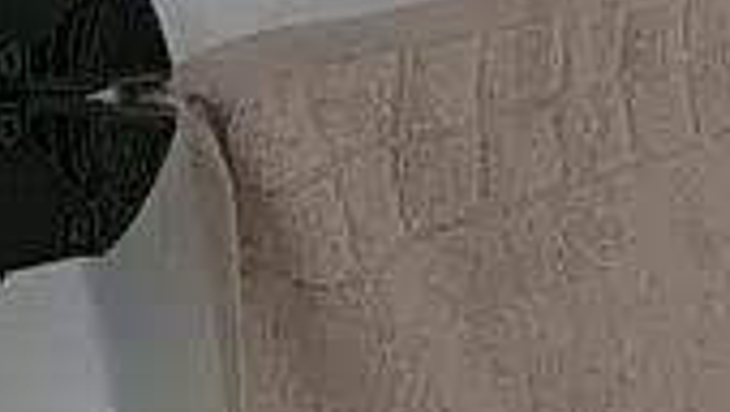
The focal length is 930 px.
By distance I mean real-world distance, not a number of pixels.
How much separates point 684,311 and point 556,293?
0.064 meters

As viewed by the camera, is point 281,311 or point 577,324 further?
point 577,324

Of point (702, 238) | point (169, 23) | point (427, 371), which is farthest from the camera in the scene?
point (702, 238)

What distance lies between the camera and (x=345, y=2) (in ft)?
0.824

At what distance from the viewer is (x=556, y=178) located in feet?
0.960

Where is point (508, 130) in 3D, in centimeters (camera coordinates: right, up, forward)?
(4.4, 2.3, 28.0)

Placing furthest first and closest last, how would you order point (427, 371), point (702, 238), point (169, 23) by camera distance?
point (702, 238) > point (427, 371) > point (169, 23)

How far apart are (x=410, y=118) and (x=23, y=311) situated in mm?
108

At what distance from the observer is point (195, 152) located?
0.241 m

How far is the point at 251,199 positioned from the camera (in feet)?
0.802

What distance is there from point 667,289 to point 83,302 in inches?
7.73

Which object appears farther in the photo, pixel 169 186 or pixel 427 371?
pixel 427 371

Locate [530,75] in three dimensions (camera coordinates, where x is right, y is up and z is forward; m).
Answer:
(0.051, 0.040, 0.278)

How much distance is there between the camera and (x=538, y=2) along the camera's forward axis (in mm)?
277

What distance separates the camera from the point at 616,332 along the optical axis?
12.64 inches

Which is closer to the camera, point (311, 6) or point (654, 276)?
point (311, 6)

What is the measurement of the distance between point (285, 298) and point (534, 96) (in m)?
0.096

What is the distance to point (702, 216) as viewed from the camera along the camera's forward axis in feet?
1.080

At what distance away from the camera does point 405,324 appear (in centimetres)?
27.6

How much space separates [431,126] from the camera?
0.266 metres

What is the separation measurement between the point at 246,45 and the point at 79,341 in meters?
0.084

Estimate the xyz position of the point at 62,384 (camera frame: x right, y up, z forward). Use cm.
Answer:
(-7.3, -4.3, 24.5)

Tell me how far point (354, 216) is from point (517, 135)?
0.193ft
